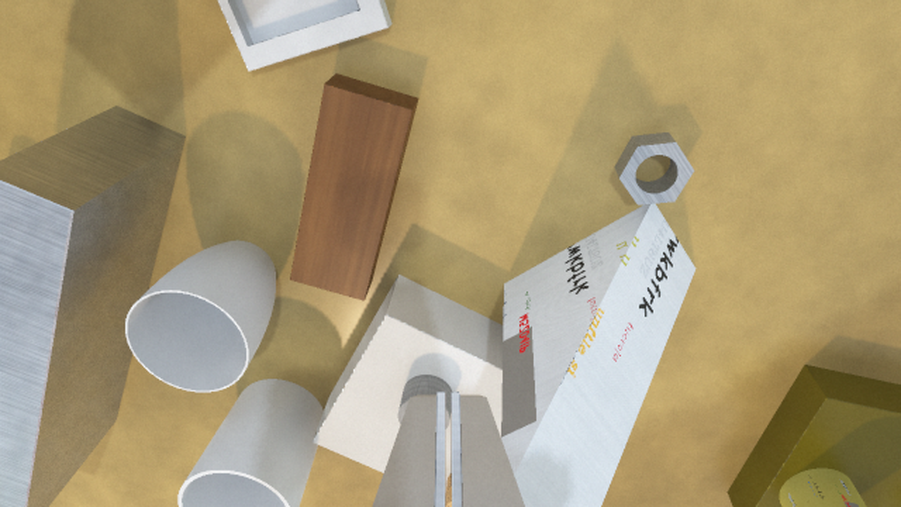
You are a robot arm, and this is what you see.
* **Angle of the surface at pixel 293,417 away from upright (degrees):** 2
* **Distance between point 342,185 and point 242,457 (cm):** 17.0
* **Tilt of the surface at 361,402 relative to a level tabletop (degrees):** 0
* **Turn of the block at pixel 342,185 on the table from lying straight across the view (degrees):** 74
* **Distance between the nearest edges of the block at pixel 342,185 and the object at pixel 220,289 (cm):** 1.1
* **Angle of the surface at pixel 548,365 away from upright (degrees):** 0
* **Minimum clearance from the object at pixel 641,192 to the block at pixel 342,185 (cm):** 11.0
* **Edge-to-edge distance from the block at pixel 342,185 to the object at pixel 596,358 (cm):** 7.7
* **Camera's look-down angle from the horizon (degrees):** 61
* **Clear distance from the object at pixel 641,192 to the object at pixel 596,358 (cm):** 0.6
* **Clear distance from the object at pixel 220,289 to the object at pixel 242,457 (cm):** 5.2
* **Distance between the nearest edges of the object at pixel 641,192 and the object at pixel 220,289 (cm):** 19.9
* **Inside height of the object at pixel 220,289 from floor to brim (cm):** 7.2
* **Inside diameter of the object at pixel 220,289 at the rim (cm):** 6.2
